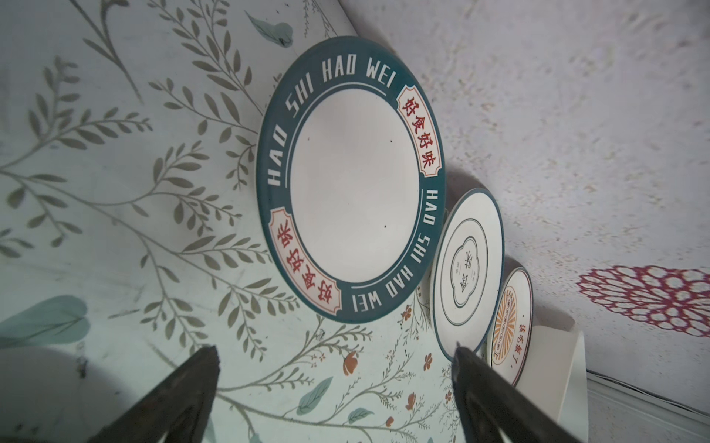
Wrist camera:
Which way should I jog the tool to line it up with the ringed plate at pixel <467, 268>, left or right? right
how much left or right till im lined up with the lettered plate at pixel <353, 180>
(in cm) 1.7 to the right
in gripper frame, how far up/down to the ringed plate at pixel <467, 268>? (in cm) 9.2 down
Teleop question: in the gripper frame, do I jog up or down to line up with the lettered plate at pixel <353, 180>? up
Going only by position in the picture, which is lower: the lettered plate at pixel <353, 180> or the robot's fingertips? the robot's fingertips
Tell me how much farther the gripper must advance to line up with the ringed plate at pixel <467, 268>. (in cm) 17.4
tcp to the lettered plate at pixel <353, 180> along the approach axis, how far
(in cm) 11.5
